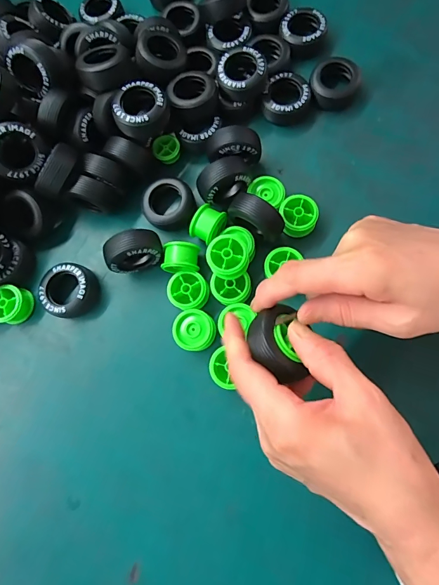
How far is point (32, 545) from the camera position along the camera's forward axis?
1.037 feet

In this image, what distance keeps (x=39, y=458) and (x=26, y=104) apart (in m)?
0.314

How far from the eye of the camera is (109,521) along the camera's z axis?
310mm

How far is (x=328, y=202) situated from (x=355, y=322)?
0.504 feet

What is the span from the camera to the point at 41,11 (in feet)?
1.197

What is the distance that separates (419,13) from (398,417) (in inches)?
16.11

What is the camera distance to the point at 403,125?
13.33 inches

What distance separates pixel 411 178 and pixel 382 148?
4.0 centimetres

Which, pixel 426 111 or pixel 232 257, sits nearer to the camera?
pixel 232 257

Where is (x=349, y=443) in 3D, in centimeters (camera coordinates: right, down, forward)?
(6.5, 7.4, 19.0)

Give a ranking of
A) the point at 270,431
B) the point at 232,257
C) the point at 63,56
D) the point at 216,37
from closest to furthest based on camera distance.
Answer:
1. the point at 270,431
2. the point at 232,257
3. the point at 63,56
4. the point at 216,37

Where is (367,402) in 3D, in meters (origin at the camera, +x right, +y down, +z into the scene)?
(0.080, 0.058, 0.202)

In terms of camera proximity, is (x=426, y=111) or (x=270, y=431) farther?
(x=426, y=111)

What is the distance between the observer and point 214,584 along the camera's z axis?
0.964 ft

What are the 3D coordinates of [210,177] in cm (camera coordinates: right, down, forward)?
(-0.7, -10.1, 31.0)

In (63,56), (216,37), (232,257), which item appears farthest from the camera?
(216,37)

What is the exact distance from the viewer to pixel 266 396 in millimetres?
209

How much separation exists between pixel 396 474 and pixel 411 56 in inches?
15.12

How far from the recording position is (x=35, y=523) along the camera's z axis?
318 mm

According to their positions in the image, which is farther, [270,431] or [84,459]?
[84,459]

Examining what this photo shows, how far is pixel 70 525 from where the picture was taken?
1.031ft

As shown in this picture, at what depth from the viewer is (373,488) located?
185 mm

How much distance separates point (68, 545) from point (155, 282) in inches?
8.67
